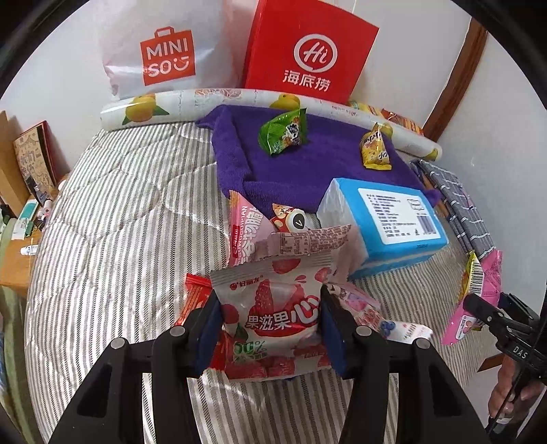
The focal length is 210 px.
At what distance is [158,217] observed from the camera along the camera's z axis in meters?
0.197

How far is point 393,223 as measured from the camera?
0.177 m

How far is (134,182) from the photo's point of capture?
21.6cm

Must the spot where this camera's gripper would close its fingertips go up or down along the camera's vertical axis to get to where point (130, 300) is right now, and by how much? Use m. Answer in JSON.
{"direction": "down", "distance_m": 0.020}

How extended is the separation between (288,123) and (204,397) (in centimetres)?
32.1

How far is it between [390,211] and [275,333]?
6.54 inches

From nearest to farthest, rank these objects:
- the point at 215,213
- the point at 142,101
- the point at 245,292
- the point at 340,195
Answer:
the point at 245,292 < the point at 340,195 < the point at 215,213 < the point at 142,101

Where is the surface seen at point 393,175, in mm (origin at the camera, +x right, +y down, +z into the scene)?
(239, -119, 342)

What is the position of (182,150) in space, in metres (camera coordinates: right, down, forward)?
(-0.124, -0.123, 0.262)

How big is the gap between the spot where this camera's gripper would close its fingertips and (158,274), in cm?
10.4

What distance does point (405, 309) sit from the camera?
0.639ft

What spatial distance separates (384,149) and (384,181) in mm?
65

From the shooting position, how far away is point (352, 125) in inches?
14.33

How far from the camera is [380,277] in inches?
8.41

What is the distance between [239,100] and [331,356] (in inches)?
14.04

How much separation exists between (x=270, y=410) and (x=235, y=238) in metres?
0.140

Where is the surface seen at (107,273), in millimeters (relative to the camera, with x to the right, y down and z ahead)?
(-152, 34, 151)

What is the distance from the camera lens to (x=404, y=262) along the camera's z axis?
0.660 feet

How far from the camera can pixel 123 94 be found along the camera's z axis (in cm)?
23.3

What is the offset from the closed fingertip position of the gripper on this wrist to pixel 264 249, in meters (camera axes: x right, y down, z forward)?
(-0.003, -0.026, 0.014)

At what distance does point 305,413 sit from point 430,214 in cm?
25.9

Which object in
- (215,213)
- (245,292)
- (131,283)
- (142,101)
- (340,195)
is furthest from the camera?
(142,101)

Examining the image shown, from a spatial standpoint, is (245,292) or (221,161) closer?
(245,292)

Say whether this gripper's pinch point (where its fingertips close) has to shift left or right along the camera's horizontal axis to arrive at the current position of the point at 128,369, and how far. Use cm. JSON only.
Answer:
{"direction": "left", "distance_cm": 5.2}

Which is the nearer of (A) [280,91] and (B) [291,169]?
(B) [291,169]

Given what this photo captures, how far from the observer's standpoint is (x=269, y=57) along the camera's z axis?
0.272 metres
